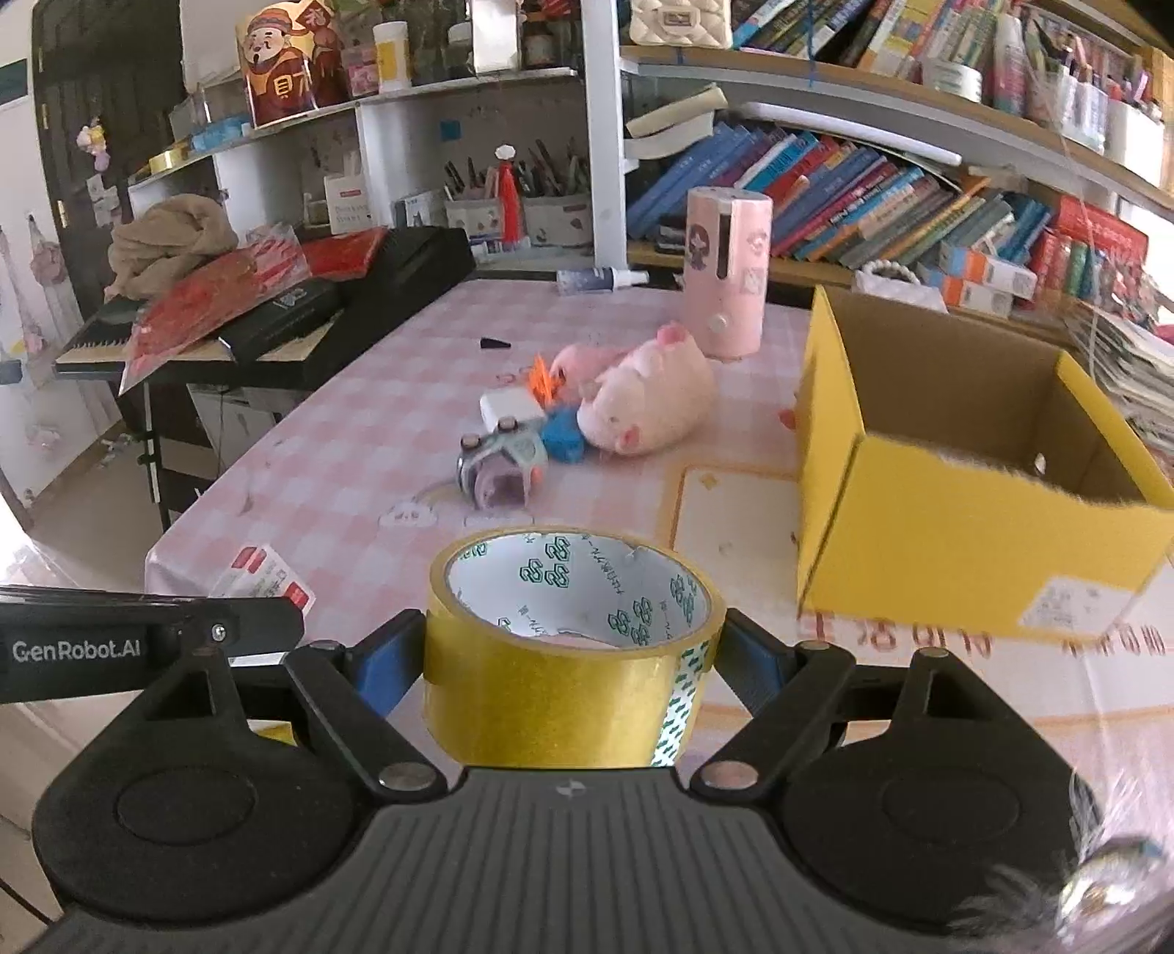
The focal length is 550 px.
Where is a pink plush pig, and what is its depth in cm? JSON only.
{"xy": [646, 402], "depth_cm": 37.2}
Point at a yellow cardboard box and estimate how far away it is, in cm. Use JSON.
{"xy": [931, 422], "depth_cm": 38.9}
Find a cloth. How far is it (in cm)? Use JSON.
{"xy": [177, 233], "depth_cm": 81.9}
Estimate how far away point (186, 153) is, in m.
0.847
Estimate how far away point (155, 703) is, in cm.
6.2
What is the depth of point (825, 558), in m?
0.263
